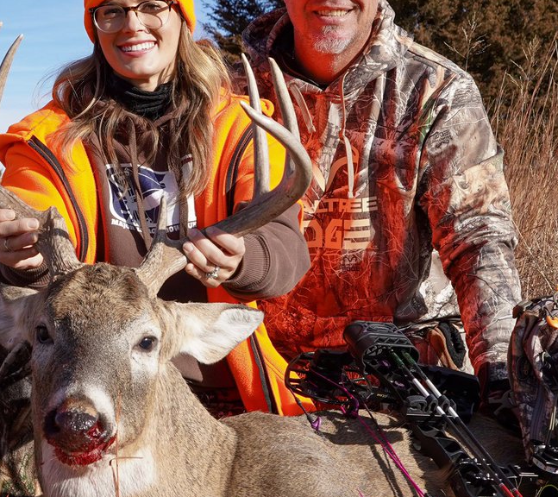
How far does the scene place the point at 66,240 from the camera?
2977mm

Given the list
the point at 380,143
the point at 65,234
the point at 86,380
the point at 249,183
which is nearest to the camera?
the point at 86,380

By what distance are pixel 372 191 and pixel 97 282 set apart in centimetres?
198

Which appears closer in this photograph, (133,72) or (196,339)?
(196,339)

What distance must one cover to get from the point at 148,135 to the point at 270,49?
116cm

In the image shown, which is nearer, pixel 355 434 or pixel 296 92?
pixel 355 434

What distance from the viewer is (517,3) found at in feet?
47.7

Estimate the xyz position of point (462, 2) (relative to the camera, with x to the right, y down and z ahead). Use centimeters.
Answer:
(255, -341, 1403)

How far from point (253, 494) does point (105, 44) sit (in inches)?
74.0

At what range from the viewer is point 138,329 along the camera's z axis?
2.71 metres

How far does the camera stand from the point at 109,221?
3.71 metres

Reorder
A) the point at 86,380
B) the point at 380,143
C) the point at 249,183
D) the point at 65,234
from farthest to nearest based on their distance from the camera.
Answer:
the point at 380,143
the point at 249,183
the point at 65,234
the point at 86,380

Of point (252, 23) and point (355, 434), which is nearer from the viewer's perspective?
point (355, 434)

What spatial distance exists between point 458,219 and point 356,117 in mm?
683

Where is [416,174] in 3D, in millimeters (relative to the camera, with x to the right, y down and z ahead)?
(596, -320, 4374)

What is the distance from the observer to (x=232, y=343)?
308 cm

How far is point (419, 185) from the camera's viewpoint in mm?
4400

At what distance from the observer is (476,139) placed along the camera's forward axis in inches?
170

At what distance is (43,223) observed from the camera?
3.03m

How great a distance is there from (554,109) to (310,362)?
3503 mm

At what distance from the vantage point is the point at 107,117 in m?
3.78

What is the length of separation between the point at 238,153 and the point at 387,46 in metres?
1.16

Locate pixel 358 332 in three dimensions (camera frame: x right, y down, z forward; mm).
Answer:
(267, 283, 3367)
